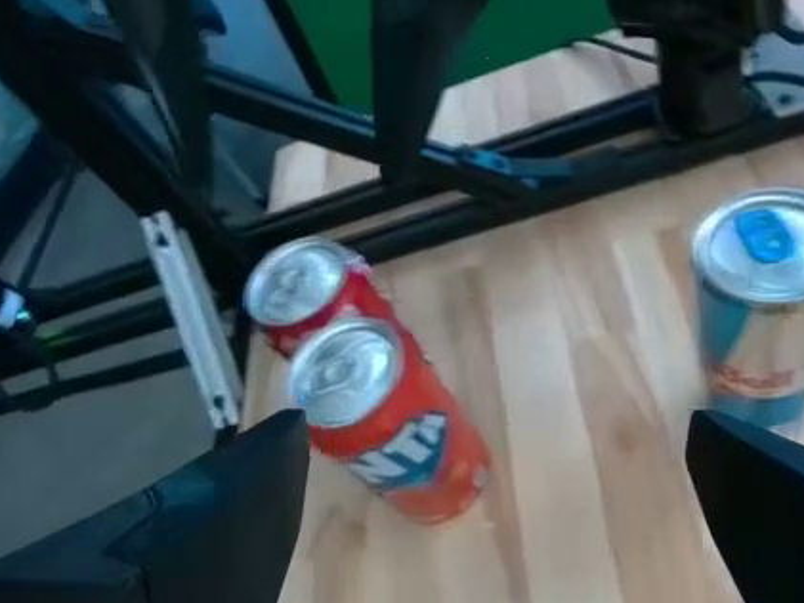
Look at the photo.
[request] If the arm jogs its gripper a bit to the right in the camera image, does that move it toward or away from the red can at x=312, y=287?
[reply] away from
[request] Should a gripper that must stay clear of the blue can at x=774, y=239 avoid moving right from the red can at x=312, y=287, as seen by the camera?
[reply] yes
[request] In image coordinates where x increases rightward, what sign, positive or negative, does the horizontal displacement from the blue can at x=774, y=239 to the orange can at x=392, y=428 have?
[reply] negative
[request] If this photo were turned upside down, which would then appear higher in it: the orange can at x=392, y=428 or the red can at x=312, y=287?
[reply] the orange can
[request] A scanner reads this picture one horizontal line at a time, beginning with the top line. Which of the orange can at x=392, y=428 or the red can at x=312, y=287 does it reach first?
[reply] the red can
